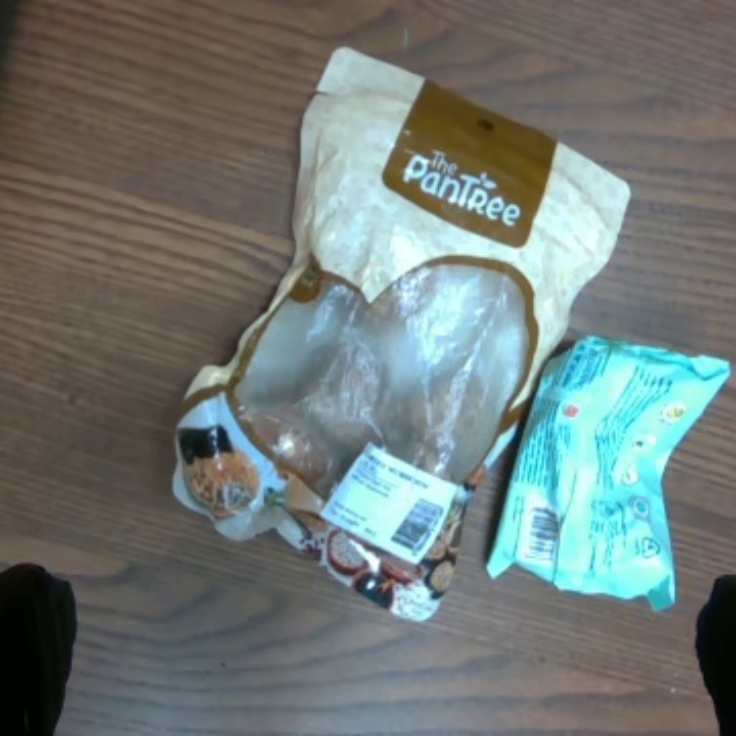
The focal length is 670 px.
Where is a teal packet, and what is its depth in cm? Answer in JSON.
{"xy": [626, 395], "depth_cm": 28.5}
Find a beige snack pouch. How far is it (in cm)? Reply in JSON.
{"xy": [344, 432], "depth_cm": 27.4}
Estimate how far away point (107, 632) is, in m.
0.300
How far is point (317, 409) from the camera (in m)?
0.272
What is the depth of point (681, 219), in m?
0.324
